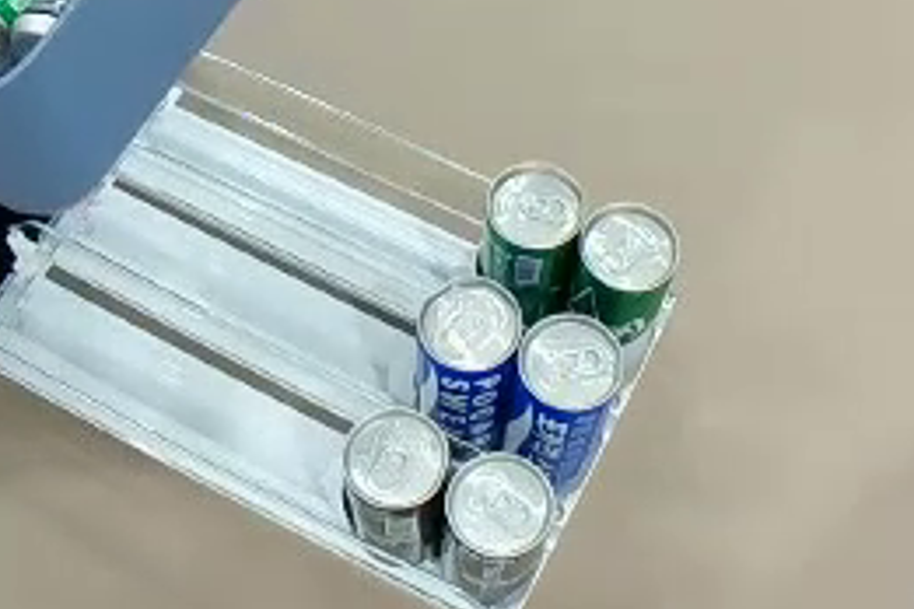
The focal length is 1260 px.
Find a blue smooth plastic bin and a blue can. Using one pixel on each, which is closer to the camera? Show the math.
Blue smooth plastic bin: pixel (33, 138), depth ≈ 48.6 cm
Blue can: pixel (467, 323), depth ≈ 61.4 cm
Comparison: 48.6 < 61.4
Closer: blue smooth plastic bin
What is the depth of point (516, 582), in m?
0.639
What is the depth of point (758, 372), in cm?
75.7
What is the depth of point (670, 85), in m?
0.854
